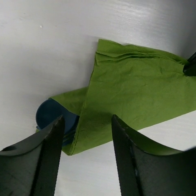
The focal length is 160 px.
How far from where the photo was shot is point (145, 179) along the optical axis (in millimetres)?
62

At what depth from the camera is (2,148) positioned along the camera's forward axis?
0.203 m

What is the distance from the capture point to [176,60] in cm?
15.8

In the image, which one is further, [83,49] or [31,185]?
[83,49]

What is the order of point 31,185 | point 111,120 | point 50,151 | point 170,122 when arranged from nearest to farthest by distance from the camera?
1. point 31,185
2. point 50,151
3. point 111,120
4. point 170,122

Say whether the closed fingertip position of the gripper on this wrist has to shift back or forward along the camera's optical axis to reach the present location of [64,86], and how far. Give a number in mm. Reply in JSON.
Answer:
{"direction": "forward", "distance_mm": 25}

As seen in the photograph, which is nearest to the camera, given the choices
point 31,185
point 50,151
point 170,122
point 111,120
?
point 31,185

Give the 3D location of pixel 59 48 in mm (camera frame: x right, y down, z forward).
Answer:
(-40, -51, 161)

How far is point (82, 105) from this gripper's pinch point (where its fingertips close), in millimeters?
20

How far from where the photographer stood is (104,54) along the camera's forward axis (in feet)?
0.503

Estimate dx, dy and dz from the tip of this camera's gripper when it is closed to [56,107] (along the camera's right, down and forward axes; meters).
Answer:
(-0.034, -0.008, 0.016)

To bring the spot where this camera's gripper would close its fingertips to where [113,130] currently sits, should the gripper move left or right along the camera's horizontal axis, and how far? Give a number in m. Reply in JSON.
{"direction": "right", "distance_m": 0.023}

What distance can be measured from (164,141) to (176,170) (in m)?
0.163

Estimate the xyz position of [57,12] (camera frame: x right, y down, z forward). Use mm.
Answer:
(-38, -81, 150)

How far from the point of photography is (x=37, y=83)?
0.568 ft

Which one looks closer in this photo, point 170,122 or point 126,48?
point 126,48

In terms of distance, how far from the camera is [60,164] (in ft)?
0.686

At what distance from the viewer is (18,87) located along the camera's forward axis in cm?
17.5

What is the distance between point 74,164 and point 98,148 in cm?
4.1

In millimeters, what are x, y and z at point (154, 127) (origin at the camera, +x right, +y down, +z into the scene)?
(65, 34, 188)

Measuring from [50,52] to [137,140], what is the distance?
125mm

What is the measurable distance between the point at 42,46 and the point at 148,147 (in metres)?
0.139

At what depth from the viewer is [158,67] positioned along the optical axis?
157 mm

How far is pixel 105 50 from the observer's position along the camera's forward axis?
0.157 meters

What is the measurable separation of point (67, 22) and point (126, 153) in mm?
131

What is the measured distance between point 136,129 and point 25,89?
13.1 centimetres

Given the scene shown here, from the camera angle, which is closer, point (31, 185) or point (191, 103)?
point (31, 185)
